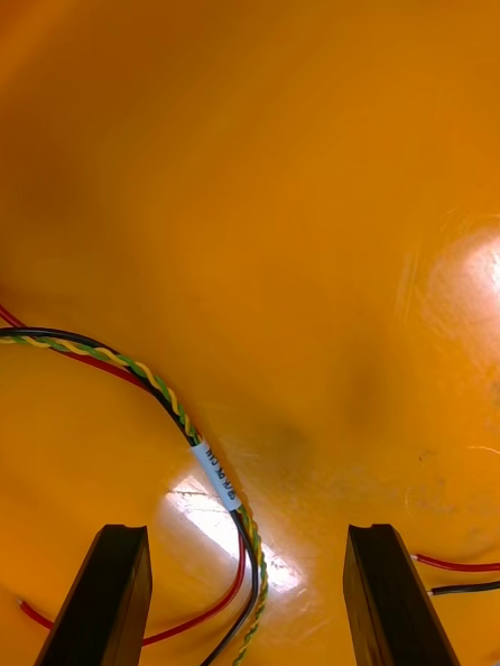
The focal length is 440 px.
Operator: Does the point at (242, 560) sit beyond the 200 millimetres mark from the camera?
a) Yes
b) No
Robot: b
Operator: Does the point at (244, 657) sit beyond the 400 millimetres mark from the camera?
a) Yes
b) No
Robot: b
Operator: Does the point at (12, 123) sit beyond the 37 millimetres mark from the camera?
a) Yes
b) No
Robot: a
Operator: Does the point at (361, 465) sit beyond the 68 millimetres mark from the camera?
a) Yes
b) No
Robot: a
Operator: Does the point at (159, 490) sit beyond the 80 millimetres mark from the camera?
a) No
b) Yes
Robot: b
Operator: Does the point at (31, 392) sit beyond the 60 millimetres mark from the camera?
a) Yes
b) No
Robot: a
